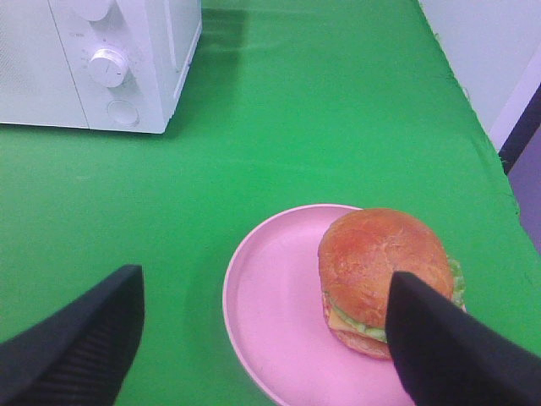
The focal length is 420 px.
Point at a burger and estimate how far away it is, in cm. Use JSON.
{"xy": [385, 274], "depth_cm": 30.6}
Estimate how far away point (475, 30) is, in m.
0.650
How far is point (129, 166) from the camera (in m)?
0.503
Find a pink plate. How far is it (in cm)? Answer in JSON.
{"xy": [279, 314], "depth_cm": 37.3}
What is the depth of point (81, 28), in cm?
43.2
